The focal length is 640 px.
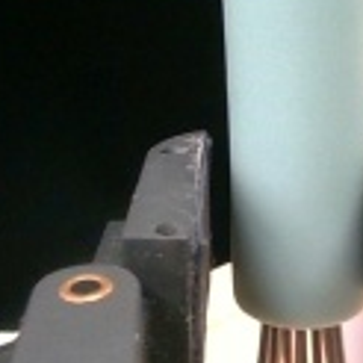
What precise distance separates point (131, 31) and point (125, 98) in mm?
128

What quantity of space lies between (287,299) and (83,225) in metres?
1.220

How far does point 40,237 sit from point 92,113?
262mm

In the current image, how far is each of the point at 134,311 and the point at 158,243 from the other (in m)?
0.010

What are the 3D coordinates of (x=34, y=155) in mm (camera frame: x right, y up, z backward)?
(-264, 49, -1201)

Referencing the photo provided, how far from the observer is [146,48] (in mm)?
1215

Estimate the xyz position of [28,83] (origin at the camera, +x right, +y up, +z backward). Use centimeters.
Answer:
(-26.3, 17.1, -115.0)

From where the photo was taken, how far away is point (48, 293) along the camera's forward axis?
0.236ft

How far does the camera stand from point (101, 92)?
1210 mm

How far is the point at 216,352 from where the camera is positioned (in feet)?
1.758

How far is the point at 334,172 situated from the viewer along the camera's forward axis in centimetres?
9.1

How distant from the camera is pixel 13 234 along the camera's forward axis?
124.4 centimetres

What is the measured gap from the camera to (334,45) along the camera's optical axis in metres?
0.086

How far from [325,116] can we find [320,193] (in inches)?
0.44

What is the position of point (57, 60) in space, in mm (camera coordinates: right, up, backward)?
(-214, 214, -1155)

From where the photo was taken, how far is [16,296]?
1301 mm

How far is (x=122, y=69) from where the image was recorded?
3.973 ft
